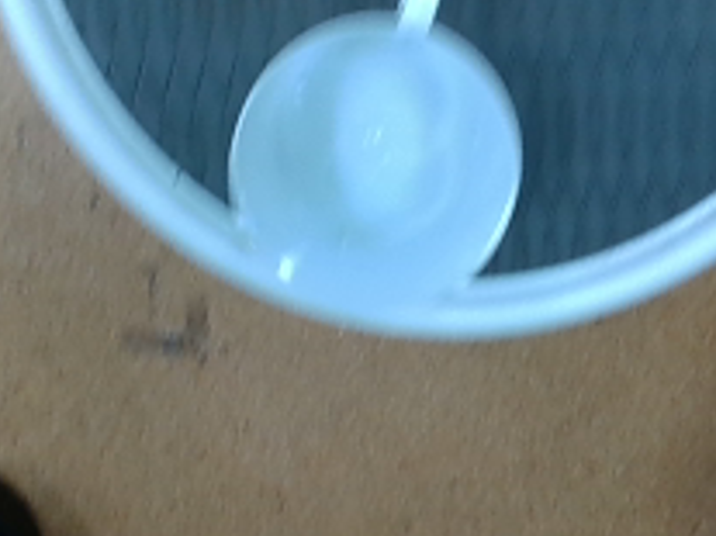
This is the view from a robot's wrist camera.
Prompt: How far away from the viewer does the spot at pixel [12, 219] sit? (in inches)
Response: I'd say 21.1 in.

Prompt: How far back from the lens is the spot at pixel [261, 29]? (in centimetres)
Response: 33.6 cm from the camera.

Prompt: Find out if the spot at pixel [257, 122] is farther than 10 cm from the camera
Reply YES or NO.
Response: YES

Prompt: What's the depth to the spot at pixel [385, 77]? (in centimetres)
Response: Maybe 30.7 cm.

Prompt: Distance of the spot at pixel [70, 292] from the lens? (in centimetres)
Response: 54.5 cm, roughly.

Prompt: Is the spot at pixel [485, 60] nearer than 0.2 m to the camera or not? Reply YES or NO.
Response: NO

